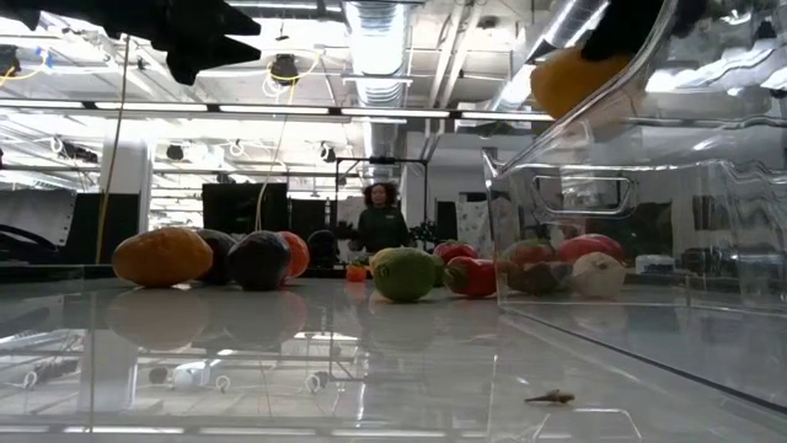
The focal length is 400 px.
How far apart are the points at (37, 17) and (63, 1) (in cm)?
4.1
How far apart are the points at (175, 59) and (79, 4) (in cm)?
9.4
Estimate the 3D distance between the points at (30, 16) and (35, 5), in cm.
1.2
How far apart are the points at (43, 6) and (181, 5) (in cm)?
14.1
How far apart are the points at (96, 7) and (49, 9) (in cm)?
5.4
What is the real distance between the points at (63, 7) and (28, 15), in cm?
3.1
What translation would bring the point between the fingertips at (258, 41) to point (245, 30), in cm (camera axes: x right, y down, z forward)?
-0.3, 0.3, -3.3
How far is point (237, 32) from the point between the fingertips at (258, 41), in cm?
3.5
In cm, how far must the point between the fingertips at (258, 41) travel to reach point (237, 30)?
3.8
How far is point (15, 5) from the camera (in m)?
0.361
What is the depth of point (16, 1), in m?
0.362
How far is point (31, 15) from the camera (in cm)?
38.0
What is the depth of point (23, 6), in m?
0.368
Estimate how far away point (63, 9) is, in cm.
38.1
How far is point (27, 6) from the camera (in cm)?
37.3
